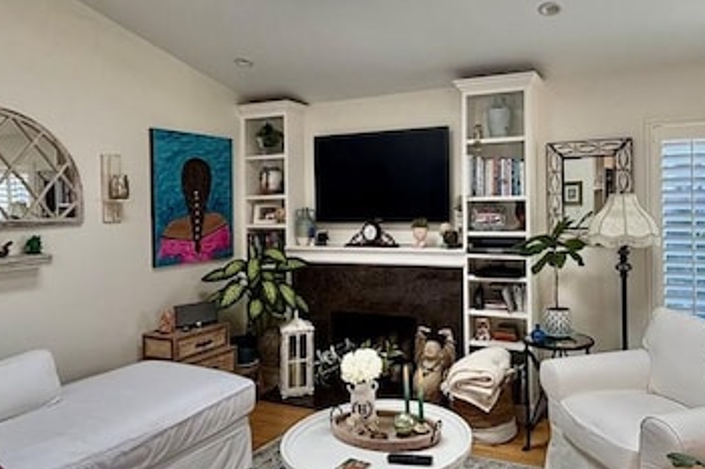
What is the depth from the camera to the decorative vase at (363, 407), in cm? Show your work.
Edges: (363, 382), (362, 432)
Actual size across the view ≈ 21.8 cm
Size in pixels = √((363 - 362)² + (432 - 382)²) = 50 px
Focal length ≈ 530 px
Depth = focal length · actual size / size in pixels = 530 · 21.8 / 50 = 231.1 cm
